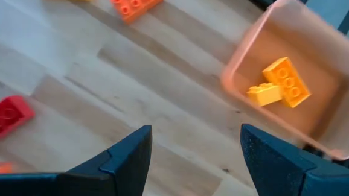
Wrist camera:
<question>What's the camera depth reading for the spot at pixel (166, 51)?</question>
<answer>0.278 m</answer>
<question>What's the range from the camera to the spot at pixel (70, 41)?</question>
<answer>0.265 m</answer>
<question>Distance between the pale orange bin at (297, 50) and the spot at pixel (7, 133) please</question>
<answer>0.424 m</answer>
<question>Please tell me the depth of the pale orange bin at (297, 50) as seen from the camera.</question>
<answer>0.291 m</answer>
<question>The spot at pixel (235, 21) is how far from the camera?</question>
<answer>0.286 m</answer>
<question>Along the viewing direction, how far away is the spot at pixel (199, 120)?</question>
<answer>0.286 m</answer>
